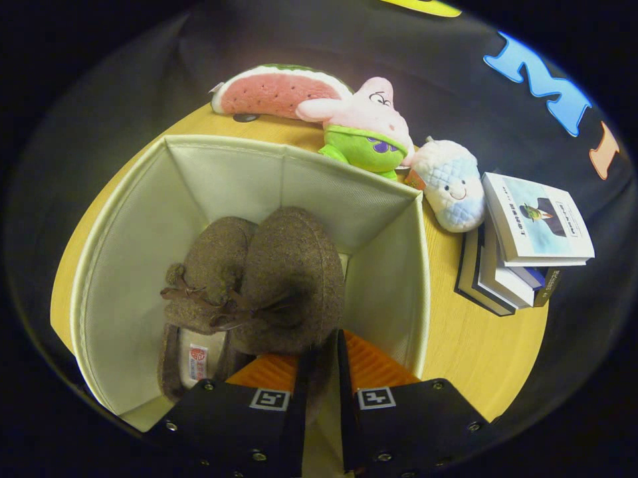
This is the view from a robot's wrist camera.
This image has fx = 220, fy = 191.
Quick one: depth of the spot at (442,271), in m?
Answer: 0.309
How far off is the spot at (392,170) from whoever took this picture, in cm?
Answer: 33.1
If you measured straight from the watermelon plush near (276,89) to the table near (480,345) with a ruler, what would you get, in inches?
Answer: 25.1
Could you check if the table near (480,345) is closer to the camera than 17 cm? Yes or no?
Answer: no
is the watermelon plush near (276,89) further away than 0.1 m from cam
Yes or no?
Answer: yes
